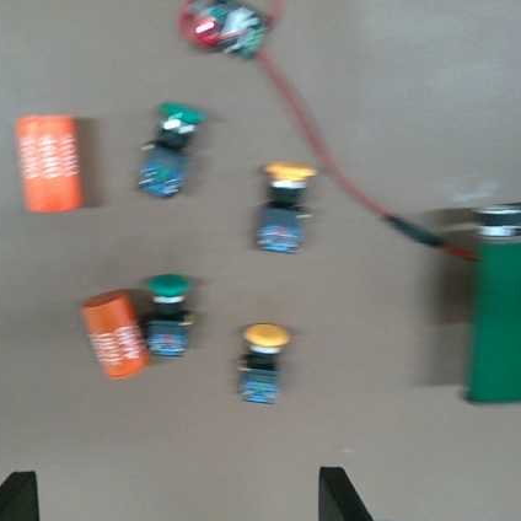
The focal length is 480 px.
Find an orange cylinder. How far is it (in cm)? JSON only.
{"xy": [48, 144], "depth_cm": 40.8}
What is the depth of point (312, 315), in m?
0.490
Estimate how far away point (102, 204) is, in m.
0.465
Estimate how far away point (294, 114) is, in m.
0.425
